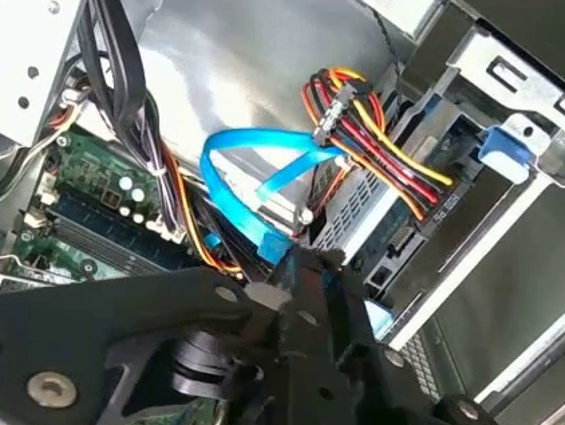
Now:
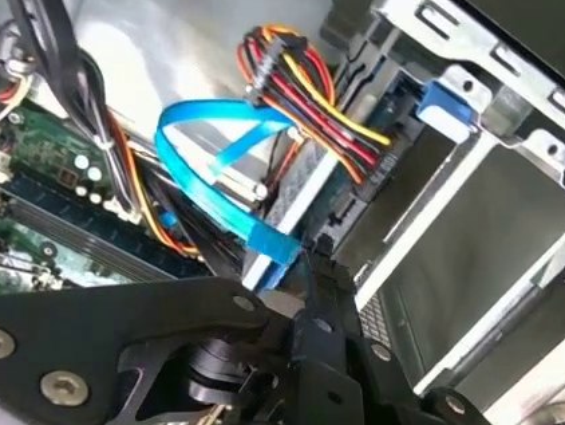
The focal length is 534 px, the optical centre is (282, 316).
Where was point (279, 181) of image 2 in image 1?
[324, 206]
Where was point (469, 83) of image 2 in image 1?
[529, 129]
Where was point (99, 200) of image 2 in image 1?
[142, 220]
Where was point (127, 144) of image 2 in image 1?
[178, 170]
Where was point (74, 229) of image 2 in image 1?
[116, 248]
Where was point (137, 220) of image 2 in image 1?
[179, 240]
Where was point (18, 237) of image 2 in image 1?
[59, 255]
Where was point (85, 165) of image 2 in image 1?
[128, 186]
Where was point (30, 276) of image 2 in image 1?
hidden
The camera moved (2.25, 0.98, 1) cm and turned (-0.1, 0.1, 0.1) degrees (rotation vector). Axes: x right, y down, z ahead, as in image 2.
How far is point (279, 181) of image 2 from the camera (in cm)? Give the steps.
In image 1: (324, 206)
Lens distortion: small
Without the rotation = (324, 206) rotated by (0.1, -0.1, -0.1) degrees = (323, 205)
Shift in x = 323 - 279 = 44 px
Pixels from centre = 323 - 282 = 41 px
Depth = (focal length * move right - pixels from centre * move ahead) / shift = (534 * 2.25 - 41 * 1) / 44 = (1201.5 - 41) / 44 = 1160.5 / 44 = 26.4 cm
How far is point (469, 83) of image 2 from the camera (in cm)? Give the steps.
In image 1: (529, 129)
Lens distortion: small
Without the rotation = (529, 129) rotated by (0.1, -0.1, -0.1) degrees = (528, 128)
Shift in x = 528 - 469 = 59 px
Pixels from centre = 528 - 282 = 246 px
Depth = (focal length * move right - pixels from centre * move ahead) / shift = (534 * 2.25 - 246 * 1) / 59 = (1201.5 - 246) / 59 = 955.5 / 59 = 16.2 cm
